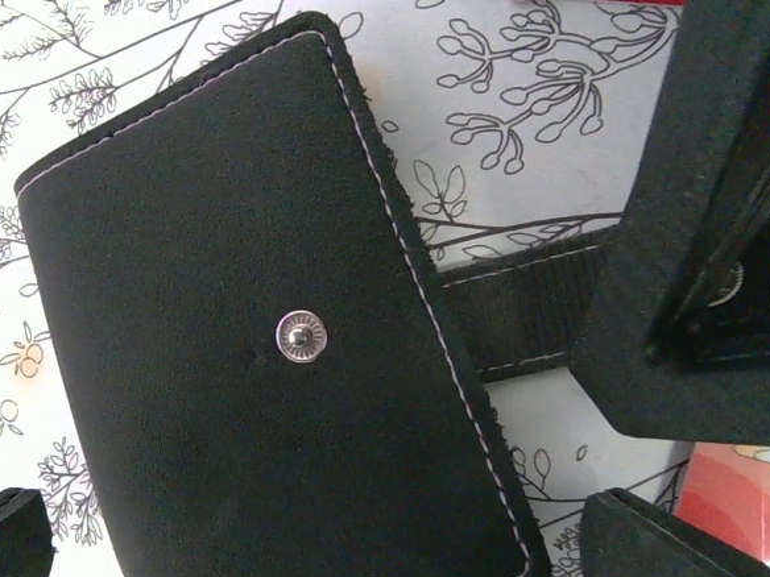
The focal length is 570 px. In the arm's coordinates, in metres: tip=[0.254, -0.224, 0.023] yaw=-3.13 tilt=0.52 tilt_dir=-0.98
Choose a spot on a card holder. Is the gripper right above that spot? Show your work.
Card holder: at (272, 355)
Where the gripper would land: (322, 513)
Gap right in the picture ≈ -0.009 m
Gap up in the picture ≈ 0.027 m
Picture right, in the arm's axes = (cos(yaw), sin(yaw)) = (cos(-3.13), sin(-3.13)) = (-1.000, -0.012)
Picture up, in the arm's axes = (-sin(yaw), cos(yaw)) = (0.012, -1.000)
Move = gap right × picture right + gap up × picture up = -0.009 × (-1.000, -0.012) + 0.027 × (0.012, -1.000) = (0.009, -0.027) m
Target = tip + move = (0.254, -0.224) + (0.009, -0.027) = (0.263, -0.251) m
Distance to move = √(0.009² + (-0.027)²) = 0.028 m
Lined up (within 0.02 m)? 0.028 ≥ 0.02, so no
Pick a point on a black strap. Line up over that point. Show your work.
Black strap: at (529, 304)
Where the gripper would land: (322, 513)
Gap right in the picture ≈ 0.034 m
Gap up in the picture ≈ 0.036 m
Picture right, in the arm's axes = (cos(yaw), sin(yaw)) = (cos(-3.13), sin(-3.13)) = (-1.000, -0.012)
Picture up, in the arm's axes = (-sin(yaw), cos(yaw)) = (0.012, -1.000)
Move = gap right × picture right + gap up × picture up = 0.034 × (-1.000, -0.012) + 0.036 × (0.012, -1.000) = (-0.034, -0.036) m
Target = tip + move = (0.254, -0.224) + (-0.034, -0.036) = (0.220, -0.260) m
Distance to move = √((-0.034)² + (-0.036)²) = 0.050 m
Lined up before moving (within 0.02 m)? 0.050 ≥ 0.02, so no
